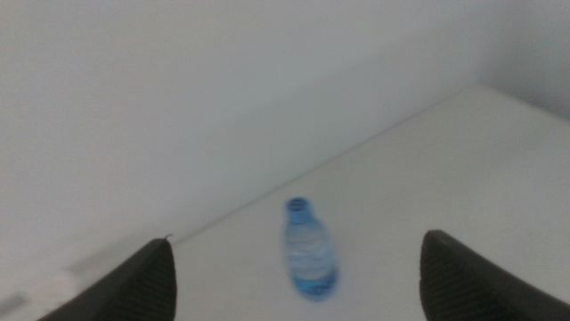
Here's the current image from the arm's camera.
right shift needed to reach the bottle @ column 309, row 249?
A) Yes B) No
A) Yes
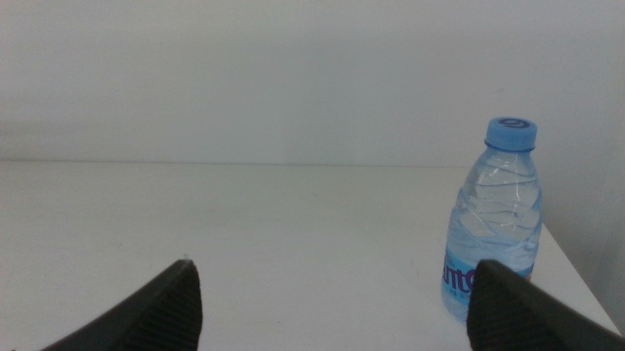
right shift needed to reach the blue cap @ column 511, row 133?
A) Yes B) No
A) Yes
